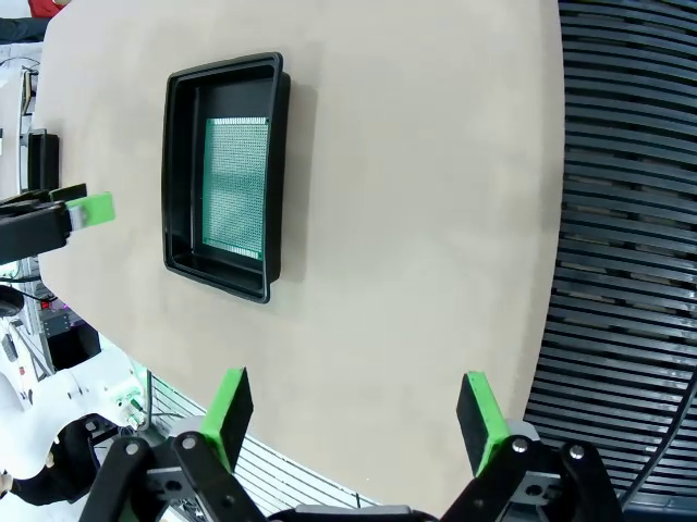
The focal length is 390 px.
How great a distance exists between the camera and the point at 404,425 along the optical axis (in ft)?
0.980

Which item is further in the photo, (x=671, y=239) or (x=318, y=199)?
(x=318, y=199)

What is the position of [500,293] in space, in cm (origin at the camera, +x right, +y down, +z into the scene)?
(9.9, 1.5, 24.0)

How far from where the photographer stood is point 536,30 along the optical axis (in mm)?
189

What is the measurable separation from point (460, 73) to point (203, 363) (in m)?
0.382

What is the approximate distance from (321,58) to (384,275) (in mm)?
171

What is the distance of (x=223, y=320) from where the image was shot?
37.6cm

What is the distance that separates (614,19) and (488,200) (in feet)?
0.471

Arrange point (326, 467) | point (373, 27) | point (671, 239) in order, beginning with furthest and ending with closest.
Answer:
point (326, 467) → point (373, 27) → point (671, 239)

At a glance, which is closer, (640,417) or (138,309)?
(640,417)

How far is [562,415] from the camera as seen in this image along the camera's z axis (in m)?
0.218

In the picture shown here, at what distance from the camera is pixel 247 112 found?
30.3cm

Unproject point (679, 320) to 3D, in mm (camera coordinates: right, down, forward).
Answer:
(195, 30, 169)

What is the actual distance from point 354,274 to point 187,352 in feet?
0.824

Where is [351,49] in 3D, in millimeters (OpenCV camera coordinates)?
(2, -160, 251)

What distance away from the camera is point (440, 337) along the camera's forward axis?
10.53 inches

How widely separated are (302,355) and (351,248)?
0.362 feet

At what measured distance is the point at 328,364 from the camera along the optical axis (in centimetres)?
32.2

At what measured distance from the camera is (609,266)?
0.186m

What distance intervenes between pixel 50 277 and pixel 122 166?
17.43 inches

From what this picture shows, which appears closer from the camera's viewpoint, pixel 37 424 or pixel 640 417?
pixel 640 417

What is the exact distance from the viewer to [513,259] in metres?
0.232

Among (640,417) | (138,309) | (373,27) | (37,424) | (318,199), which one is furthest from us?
(37,424)
